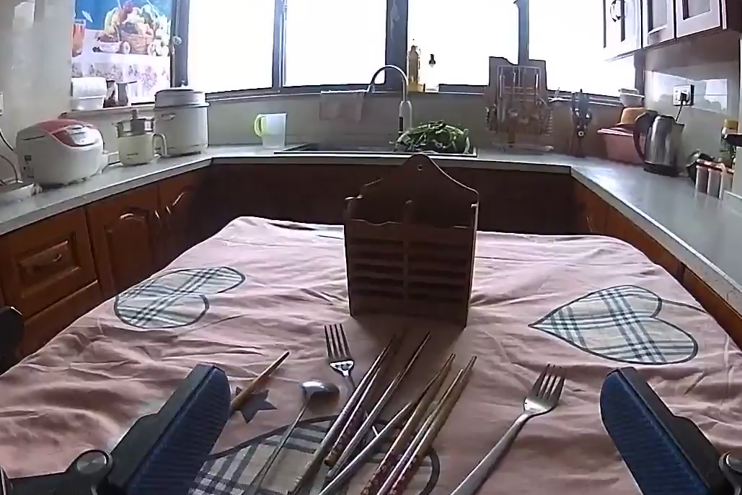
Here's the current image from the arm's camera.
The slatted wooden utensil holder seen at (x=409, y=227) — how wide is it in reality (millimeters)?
145mm
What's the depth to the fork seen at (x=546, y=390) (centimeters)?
37.3cm
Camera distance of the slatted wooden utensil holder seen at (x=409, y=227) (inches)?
19.1in
